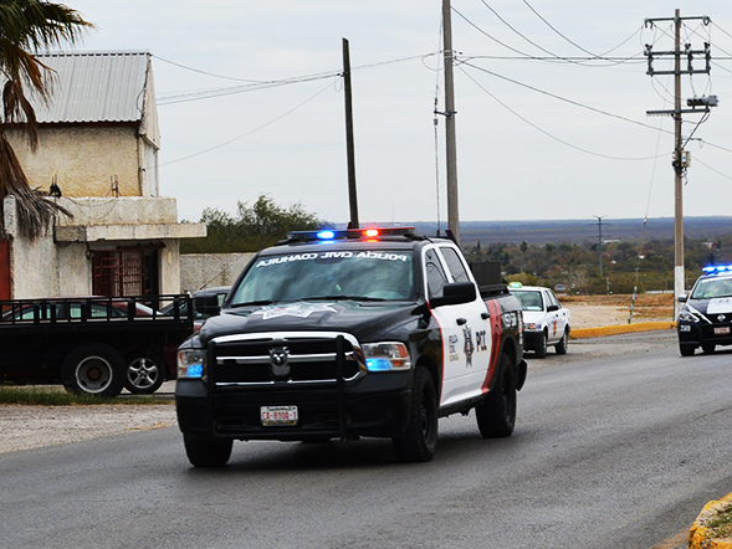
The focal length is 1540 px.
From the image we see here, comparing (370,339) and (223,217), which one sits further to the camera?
(223,217)

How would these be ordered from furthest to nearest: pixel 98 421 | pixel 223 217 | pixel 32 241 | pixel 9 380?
pixel 223 217 > pixel 32 241 > pixel 9 380 > pixel 98 421

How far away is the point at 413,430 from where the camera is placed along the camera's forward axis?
12.5 m

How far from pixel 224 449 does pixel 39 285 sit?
25476 millimetres

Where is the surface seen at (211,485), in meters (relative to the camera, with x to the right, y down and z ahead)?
(-1.18, 1.61, 11.93)

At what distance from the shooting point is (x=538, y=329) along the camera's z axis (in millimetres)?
32882

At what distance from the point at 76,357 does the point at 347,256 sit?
9.97 metres

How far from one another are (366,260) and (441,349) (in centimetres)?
115

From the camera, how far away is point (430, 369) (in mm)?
12905

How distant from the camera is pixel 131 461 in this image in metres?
13.9

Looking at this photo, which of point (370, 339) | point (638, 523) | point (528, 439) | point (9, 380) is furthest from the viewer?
point (9, 380)

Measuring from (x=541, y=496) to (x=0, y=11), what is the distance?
20953 mm

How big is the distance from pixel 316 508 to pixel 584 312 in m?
49.6

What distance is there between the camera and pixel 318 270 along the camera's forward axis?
1356cm

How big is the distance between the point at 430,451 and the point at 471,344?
1433 millimetres

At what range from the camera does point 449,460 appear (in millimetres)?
13075

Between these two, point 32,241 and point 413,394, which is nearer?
point 413,394

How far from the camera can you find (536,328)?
108 ft

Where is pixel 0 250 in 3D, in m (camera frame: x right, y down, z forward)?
(-7.79, -0.52, 33.38)

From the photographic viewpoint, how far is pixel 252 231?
260 ft

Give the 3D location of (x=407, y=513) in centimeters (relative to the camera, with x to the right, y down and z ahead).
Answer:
(27, 157, 1016)

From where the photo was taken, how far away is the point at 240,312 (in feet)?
42.7
